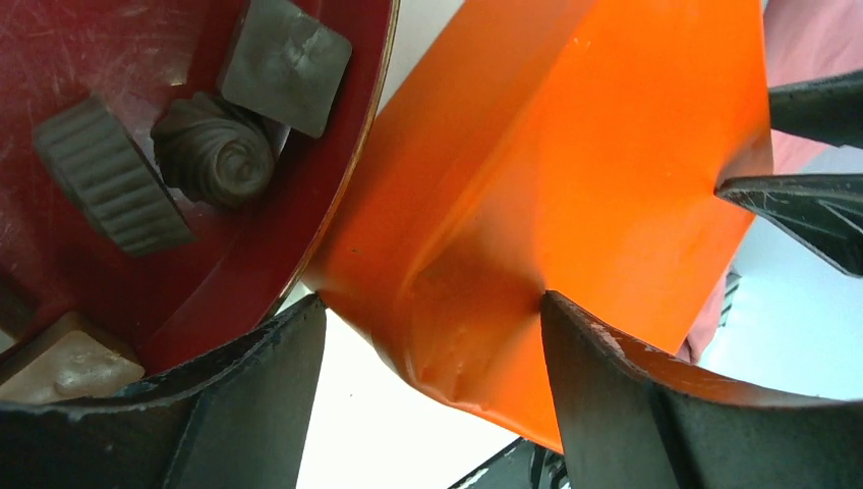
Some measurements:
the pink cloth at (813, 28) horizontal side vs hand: Right
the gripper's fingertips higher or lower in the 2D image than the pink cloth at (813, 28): Lower
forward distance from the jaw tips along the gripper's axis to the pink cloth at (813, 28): 20.7 cm
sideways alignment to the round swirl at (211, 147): Left by 5.2 cm
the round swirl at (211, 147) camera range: 10.5 cm
